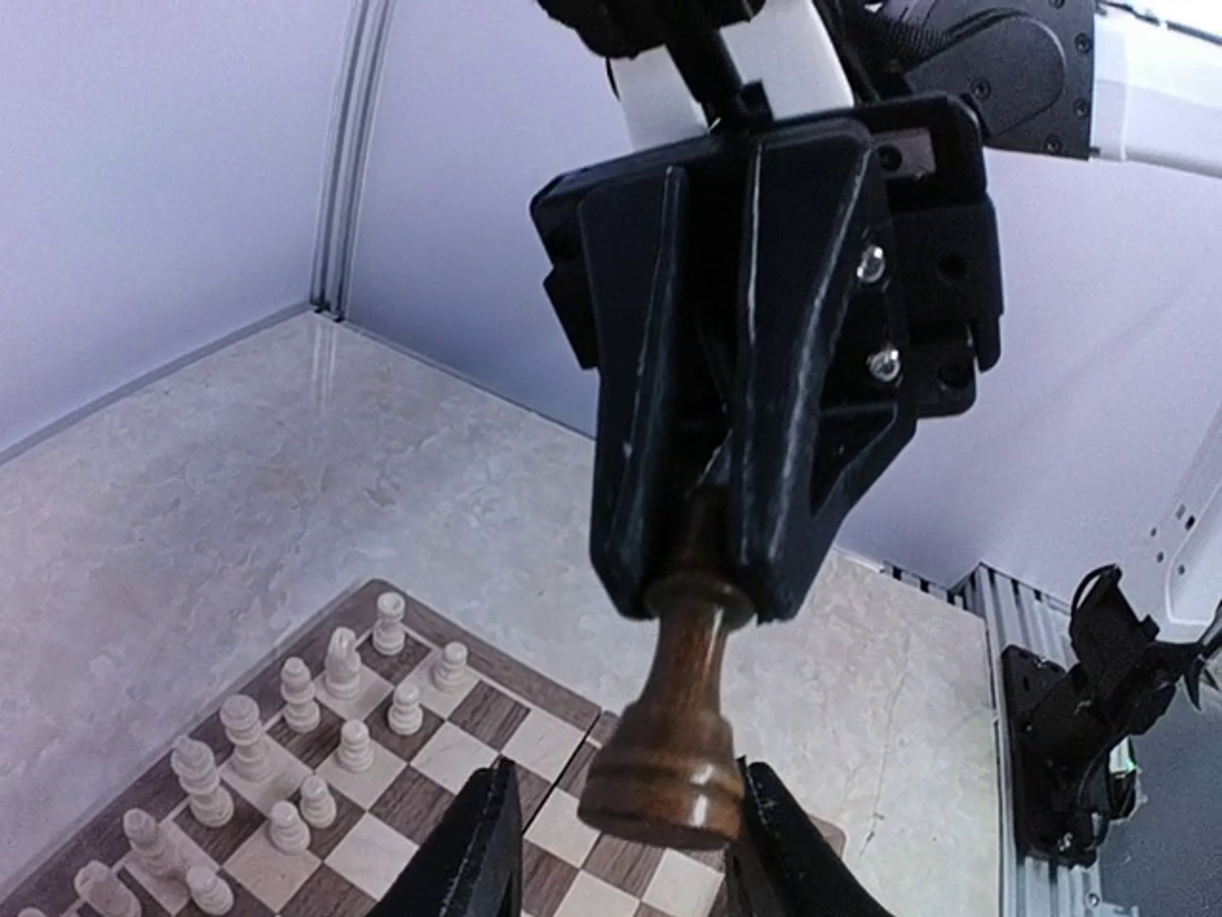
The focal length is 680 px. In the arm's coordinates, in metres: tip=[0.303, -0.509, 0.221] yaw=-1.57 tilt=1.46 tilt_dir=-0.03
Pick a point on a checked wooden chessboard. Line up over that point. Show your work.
Checked wooden chessboard: pixel (506, 711)
Spot straight below the gripper: (621, 793)
Gap right in the image ≈ -0.006 m
Gap up in the image ≈ 0.143 m
Image right, in the arm's axes = (cos(yaw), sin(yaw)) = (cos(-1.57), sin(-1.57)) = (0.001, -1.000)
Image up, in the arm's axes = (-sin(yaw), cos(yaw)) = (1.000, 0.001)
Move = gap right · image right + gap up · image up = -0.006 · (0.001, -1.000) + 0.143 · (1.000, 0.001) = (0.143, 0.006) m
Goal = tip + move = (0.303, -0.509) + (0.143, 0.006) = (0.446, -0.503) m
Distance to move = √(0.143² + 0.006²) = 0.143 m
Lined up already (within 0.02 m)? 0.143 ≥ 0.02, so no
